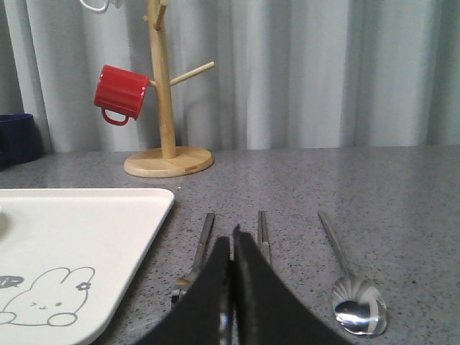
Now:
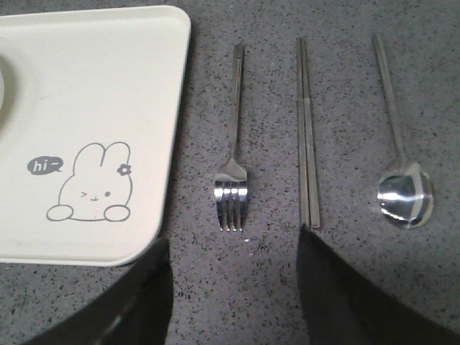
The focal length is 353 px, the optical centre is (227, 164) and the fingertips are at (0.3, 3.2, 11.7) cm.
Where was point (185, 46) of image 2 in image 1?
[166, 210]
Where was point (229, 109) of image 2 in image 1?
[196, 249]
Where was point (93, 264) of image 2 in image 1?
out of view
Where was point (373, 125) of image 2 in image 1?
[324, 262]
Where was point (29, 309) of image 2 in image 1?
out of view
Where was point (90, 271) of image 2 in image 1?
out of view
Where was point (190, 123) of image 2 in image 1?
[159, 257]
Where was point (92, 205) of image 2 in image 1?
[38, 312]
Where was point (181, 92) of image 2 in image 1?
[154, 236]
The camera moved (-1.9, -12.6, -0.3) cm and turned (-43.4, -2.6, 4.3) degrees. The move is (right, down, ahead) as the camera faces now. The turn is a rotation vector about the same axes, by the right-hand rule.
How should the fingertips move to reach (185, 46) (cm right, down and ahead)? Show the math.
In image 1: (166, 210)
Lens distortion: small
With the camera's turn undone = (166, 210) rotated by (43.4, 2.6, -4.3) degrees = (164, -86)
Parallax in y = -86 - 46 = -132 px
Pixels from centre = -86 - 164 = -250 px
Depth = (focal length · move down - pixels from centre · move ahead) / parallax = (353 · (-12.6) - (-250) · (-0.3)) / (-132) = (-4447.8 - 75) / (-132) = -4522.8 / (-132) = 34.3 cm
Right of the camera = (x - centre x) · depth / focal length = (185 - 227) · 34.3 / 353 = -4.1 cm
Down from the camera = (y - centre y) · depth / focal length = (46 - 164) · 34.3 / 353 = -11.5 cm
From the fingertips = (right, down, depth) - fingertips = (-4.1, -11.5, 34.3) - (0.3, 3.2, 11.7) = (-4.4, -14.7, 22.6) cm
Between the fingers? no
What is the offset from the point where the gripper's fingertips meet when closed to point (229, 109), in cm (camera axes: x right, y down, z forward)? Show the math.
In image 1: (196, 249)
Lens distortion: small
With the camera's turn undone = (196, 249) rotated by (43.4, 2.6, -4.3) degrees = (206, -36)
Parallax in y = -36 - 109 = -145 px
Pixels from centre = -36 - 164 = -200 px
Depth = (focal length · move down - pixels from centre · move ahead) / parallax = (353 · (-12.6) - (-200) · (-0.3)) / (-145) = (-4447.8 - 60) / (-145) = -4507.8 / (-145) = 31.1 cm
Right of the camera = (x - centre x) · depth / focal length = (229 - 227) · 31.1 / 353 = 0.2 cm
Down from the camera = (y - centre y) · depth / focal length = (109 - 164) · 31.1 / 353 = -4.8 cm
From the fingertips = (right, down, depth) - fingertips = (0.2, -4.8, 31.1) - (0.3, 3.2, 11.7) = (-0.1, -8.0, 19.4) cm
Between the fingers? no
